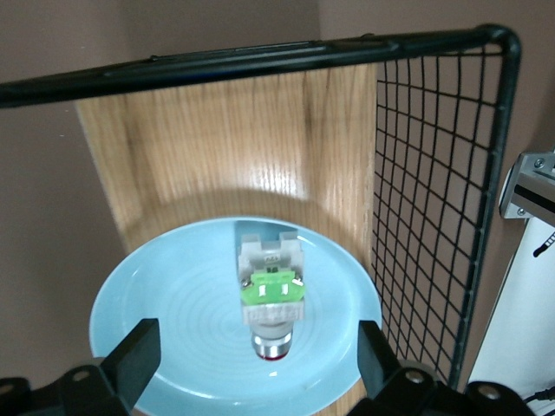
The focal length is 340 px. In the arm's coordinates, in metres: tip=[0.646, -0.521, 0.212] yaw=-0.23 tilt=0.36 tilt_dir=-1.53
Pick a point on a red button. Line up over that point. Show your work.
Red button: pixel (270, 300)
Spot straight below the gripper: (256, 301)
Error right in the picture ≈ 0.008 m
Error up in the picture ≈ 0.000 m
Picture right, in the arm's axes = (cos(yaw), sin(yaw)) = (cos(-0.23), sin(-0.23)) = (0.974, -0.228)
Picture up, in the arm's axes = (-sin(yaw), cos(yaw)) = (0.228, 0.974)
Move = error right × picture right + error up × picture up = 0.008 × (0.974, -0.228) + 0.000 × (0.228, 0.974) = (0.008, -0.002) m
Goal = tip + move = (0.646, -0.521) + (0.008, -0.002) = (0.654, -0.523) m
Length of the move = √(0.008² + (-0.002)²) = 0.008 m
Lined up to begin with (within 0.02 m)? 0.008 < 0.02, so yes
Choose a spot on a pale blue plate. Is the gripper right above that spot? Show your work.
Pale blue plate: pixel (165, 303)
Spot straight below the gripper: (256, 301)
Error right in the picture ≈ -0.060 m
Error up in the picture ≈ -0.022 m
Picture right, in the arm's axes = (cos(yaw), sin(yaw)) = (cos(-0.23), sin(-0.23)) = (0.974, -0.228)
Picture up, in the arm's axes = (-sin(yaw), cos(yaw)) = (0.228, 0.974)
Move = error right × picture right + error up × picture up = -0.060 × (0.974, -0.228) + (-0.022) × (0.228, 0.974) = (-0.063, -0.008) m
Goal = tip + move = (0.646, -0.521) + (-0.063, -0.008) = (0.583, -0.529) m
Length of the move = √((-0.063)² + (-0.008)²) = 0.064 m
Lined up (within 0.02 m)? 0.064 ≥ 0.02, so no
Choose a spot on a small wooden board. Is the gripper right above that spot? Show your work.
Small wooden board: pixel (216, 139)
Spot straight below the gripper: (256, 301)
Error right in the picture ≈ -0.016 m
Error up in the picture ≈ 0.086 m
Picture right, in the arm's axes = (cos(yaw), sin(yaw)) = (cos(-0.23), sin(-0.23)) = (0.974, -0.228)
Picture up, in the arm's axes = (-sin(yaw), cos(yaw)) = (0.228, 0.974)
Move = error right × picture right + error up × picture up = -0.016 × (0.974, -0.228) + 0.086 × (0.228, 0.974) = (0.004, 0.087) m
Goal = tip + move = (0.646, -0.521) + (0.004, 0.087) = (0.650, -0.434) m
Length of the move = √(0.004² + 0.087²) = 0.087 m
Lined up (within 0.02 m)? 0.087 ≥ 0.02, so no
